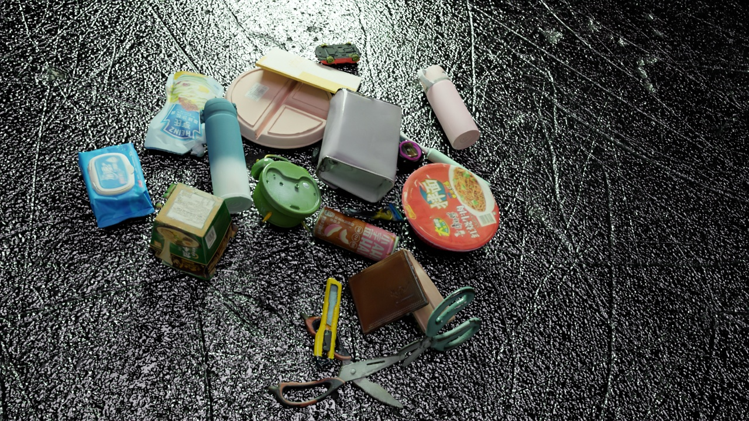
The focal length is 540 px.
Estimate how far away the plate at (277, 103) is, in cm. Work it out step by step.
Opposite edges: (225, 95), (324, 127)
True size ≈ 21.2 cm
Apparent size = √((324 - 225)² + (127 - 95)²) = 104 px
Distance = focal length · true size / apparent size = 540 · 21.2 / 104 = 110.1 cm
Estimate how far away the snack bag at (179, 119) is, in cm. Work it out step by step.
Opposite edges: (197, 73), (171, 152)
True size ≈ 15.9 cm
Apparent size = √((197 - 171)² + (152 - 73)²) = 83 px
Distance = focal length · true size / apparent size = 540 · 15.9 / 83 = 103.4 cm
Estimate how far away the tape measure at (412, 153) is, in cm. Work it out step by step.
Opposite edges: (408, 139), (408, 172)
True size ≈ 6.5 cm
Apparent size = 172 - 139 = 33 px
Distance = focal length · true size / apparent size = 540 · 6.5 / 33 = 106.4 cm
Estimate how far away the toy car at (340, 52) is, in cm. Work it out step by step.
Opposite edges: (315, 55), (359, 52)
True size ≈ 10.0 cm
Apparent size = √((359 - 315)² + (55 - 52)²) = 44 px
Distance = focal length · true size / apparent size = 540 · 10.0 / 44 = 122.7 cm
